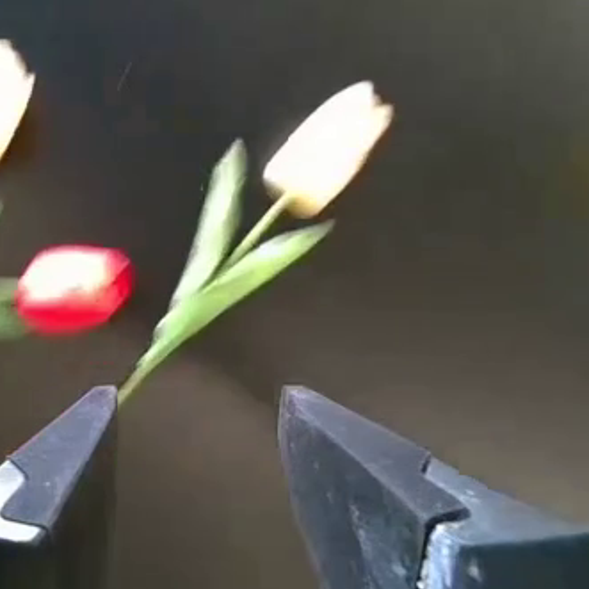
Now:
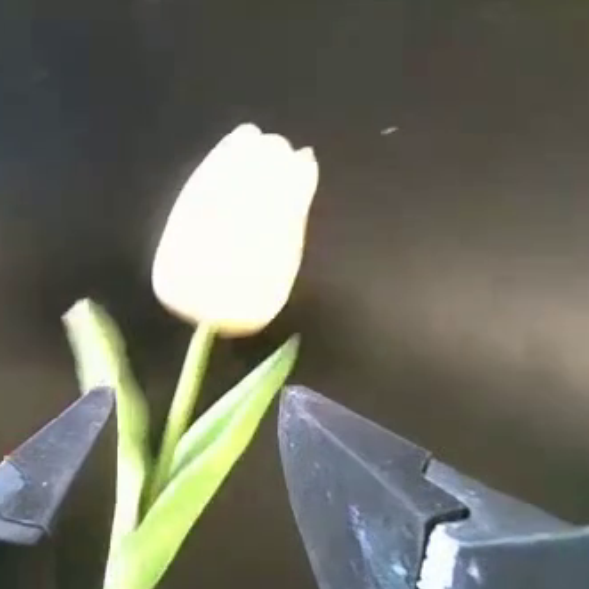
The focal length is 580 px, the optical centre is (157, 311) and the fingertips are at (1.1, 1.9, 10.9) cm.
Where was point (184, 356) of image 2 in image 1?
[262, 216]
